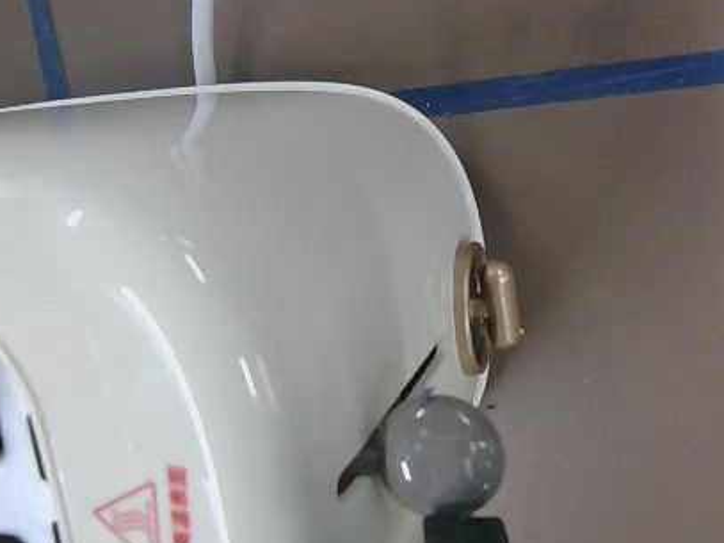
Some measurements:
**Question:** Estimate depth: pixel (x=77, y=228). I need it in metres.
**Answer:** Around 0.140 m

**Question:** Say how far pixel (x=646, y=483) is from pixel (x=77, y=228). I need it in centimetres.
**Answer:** Around 21.9 cm

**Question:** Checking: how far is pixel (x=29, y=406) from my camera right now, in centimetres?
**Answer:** Around 14.7 cm

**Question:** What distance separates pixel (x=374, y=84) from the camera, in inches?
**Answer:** Around 10.8 in

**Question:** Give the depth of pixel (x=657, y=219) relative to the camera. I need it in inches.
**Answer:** Around 10.1 in

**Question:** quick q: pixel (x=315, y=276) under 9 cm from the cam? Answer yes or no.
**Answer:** No

